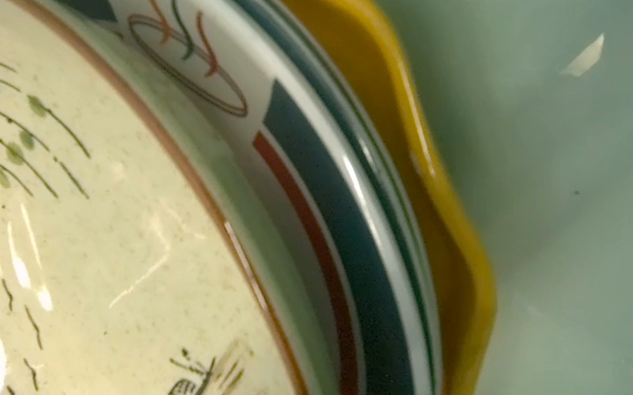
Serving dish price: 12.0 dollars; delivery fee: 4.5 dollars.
**how far apart pixel 610,272 and the cream plate at 67,289
I need it in cm.**
Estimated: 13.5 centimetres.

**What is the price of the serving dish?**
The serving dish costs 12.0 dollars.

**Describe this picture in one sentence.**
A close-up shows a stack of dishes, with a cream one with a brown rim and painted plant-like designs on top, a white one with blue and red bands beneath it, and a yellow wavy-edged one at the bottom, on a pale green surface.

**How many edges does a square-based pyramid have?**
Eight edges

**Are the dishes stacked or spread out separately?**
The dishes are stacked on top of one another.

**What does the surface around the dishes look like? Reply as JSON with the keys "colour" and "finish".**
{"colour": "pale green", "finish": "smooth and slightly shiny"}

